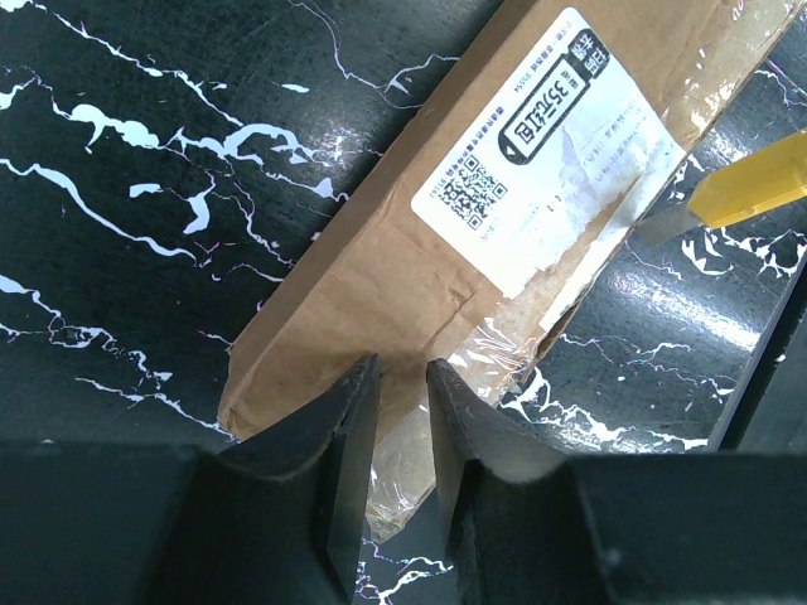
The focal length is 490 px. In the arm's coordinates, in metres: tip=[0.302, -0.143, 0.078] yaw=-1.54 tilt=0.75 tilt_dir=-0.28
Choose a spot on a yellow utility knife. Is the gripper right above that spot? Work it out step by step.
Yellow utility knife: at (769, 179)
Going straight down, the gripper lands at: (399, 370)
Offset right in the picture: about 0.079 m
Offset up in the picture: about 0.056 m
Picture right, in the arm's axes = (cos(yaw), sin(yaw)) = (cos(-1.54), sin(-1.54)) = (0.031, -1.000)
Picture up, in the arm's axes = (-sin(yaw), cos(yaw)) = (1.000, 0.031)
Move = offset right * picture right + offset up * picture up = 0.079 * (0.031, -1.000) + 0.056 * (1.000, 0.031) = (0.058, -0.077) m
Target = tip + move = (0.302, -0.143) + (0.058, -0.077) = (0.360, -0.220) m
Distance to move = sqrt(0.058^2 + (-0.077)^2) = 0.096 m
Lined up (within 0.02 m)? 0.096 >= 0.02, so no
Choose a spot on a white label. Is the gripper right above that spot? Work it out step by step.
White label: at (570, 135)
Going straight down, the gripper lands at: (399, 370)
Offset right in the picture: about 0.051 m
Offset up in the picture: about 0.071 m
Picture right, in the arm's axes = (cos(yaw), sin(yaw)) = (cos(-1.54), sin(-1.54)) = (0.031, -1.000)
Picture up, in the arm's axes = (-sin(yaw), cos(yaw)) = (1.000, 0.031)
Move = offset right * picture right + offset up * picture up = 0.051 * (0.031, -1.000) + 0.071 * (1.000, 0.031) = (0.073, -0.049) m
Target = tip + move = (0.302, -0.143) + (0.073, -0.049) = (0.375, -0.192) m
Distance to move = sqrt(0.073^2 + (-0.049)^2) = 0.088 m
Lined up (within 0.02 m)? 0.088 >= 0.02, so no
